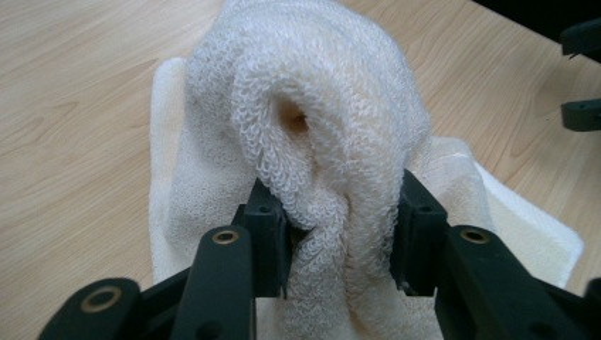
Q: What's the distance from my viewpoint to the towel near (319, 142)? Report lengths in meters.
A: Roughly 0.076 meters.
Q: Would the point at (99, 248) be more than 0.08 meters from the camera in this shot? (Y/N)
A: Y.
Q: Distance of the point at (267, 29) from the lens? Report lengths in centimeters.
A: Roughly 7.3 centimeters.
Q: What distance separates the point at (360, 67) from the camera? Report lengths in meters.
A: Roughly 0.073 meters.
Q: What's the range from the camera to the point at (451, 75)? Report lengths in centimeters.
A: Roughly 28.3 centimeters.
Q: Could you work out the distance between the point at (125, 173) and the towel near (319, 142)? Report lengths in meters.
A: Roughly 0.182 meters.
